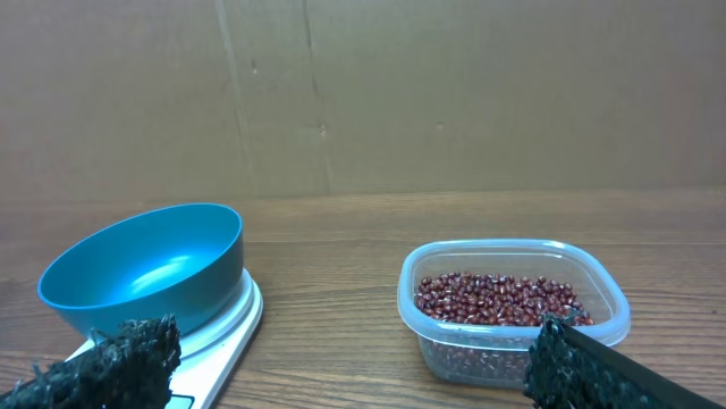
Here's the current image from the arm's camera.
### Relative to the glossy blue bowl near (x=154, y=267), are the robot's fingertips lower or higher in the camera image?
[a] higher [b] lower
b

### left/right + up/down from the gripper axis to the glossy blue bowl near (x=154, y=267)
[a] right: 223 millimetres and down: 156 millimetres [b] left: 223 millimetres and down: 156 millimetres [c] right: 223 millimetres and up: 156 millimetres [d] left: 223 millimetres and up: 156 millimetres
b

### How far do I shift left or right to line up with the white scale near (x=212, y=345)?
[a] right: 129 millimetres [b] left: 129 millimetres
b

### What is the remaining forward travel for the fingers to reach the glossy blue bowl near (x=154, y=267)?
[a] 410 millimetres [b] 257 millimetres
b

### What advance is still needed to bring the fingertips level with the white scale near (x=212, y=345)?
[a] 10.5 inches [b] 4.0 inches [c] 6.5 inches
c

